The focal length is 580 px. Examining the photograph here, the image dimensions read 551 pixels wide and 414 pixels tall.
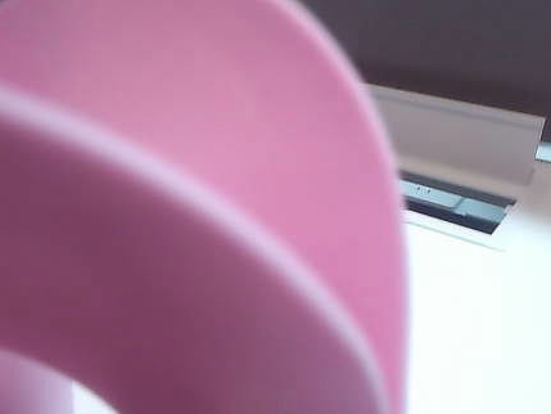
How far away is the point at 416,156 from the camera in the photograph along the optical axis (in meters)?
0.522

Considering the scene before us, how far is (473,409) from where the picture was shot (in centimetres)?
27.2

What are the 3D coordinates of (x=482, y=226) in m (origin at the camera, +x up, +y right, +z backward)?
(-0.014, 0.150, -0.417)

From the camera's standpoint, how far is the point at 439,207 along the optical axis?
1.460 ft

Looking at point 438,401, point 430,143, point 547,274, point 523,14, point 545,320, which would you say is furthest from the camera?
point 430,143

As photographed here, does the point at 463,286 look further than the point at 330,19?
No

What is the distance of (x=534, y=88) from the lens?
47.3 centimetres

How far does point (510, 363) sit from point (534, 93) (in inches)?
10.43

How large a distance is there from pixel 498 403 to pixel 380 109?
1.038 feet

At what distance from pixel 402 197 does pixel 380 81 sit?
145 millimetres

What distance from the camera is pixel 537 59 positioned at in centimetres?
46.2

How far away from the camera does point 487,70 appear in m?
0.490

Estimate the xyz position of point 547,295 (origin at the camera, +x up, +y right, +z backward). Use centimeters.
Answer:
(-5.3, 16.5, -34.5)

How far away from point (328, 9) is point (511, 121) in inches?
7.95

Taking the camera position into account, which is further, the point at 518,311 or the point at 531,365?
the point at 518,311

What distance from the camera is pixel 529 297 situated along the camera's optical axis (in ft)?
1.130

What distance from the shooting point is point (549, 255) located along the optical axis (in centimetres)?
38.2

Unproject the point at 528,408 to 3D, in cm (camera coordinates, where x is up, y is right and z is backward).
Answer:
(-9.6, 12.1, -27.1)

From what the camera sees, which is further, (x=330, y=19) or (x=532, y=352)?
(x=330, y=19)

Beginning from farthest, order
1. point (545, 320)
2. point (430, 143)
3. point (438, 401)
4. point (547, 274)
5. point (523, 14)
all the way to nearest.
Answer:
point (430, 143) > point (523, 14) > point (547, 274) > point (545, 320) > point (438, 401)

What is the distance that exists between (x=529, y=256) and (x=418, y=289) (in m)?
0.088

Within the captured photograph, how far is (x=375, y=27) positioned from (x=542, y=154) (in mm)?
186

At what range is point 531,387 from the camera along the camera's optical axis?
282mm
